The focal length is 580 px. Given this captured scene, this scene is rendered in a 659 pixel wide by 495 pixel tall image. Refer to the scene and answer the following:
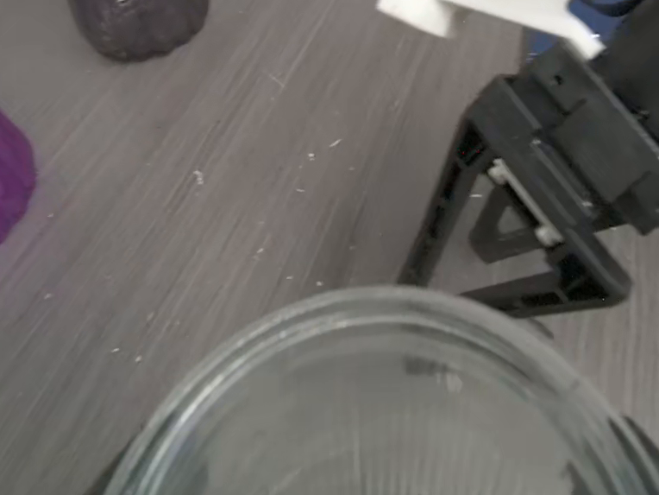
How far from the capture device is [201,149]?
394mm

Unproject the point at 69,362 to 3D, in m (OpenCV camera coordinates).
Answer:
(-0.131, 0.050, 0.327)

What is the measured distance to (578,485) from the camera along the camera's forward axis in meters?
0.092

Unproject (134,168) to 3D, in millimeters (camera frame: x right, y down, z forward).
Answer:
(-126, -53, 392)

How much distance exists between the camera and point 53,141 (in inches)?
16.48

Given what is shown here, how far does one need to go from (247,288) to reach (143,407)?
71 mm

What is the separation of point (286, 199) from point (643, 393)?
212 mm

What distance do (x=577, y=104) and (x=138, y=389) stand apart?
24.6cm

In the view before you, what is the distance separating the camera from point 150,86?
43.4cm

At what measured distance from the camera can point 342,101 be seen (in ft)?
1.305

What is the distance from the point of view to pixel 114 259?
35.7 cm

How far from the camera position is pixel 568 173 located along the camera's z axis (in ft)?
0.551

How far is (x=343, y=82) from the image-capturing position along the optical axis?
1.337ft

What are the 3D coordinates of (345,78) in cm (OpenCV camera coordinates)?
(1.3, -11.8, 41.0)

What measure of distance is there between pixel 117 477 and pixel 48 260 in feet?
1.014

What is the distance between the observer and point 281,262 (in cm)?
33.8
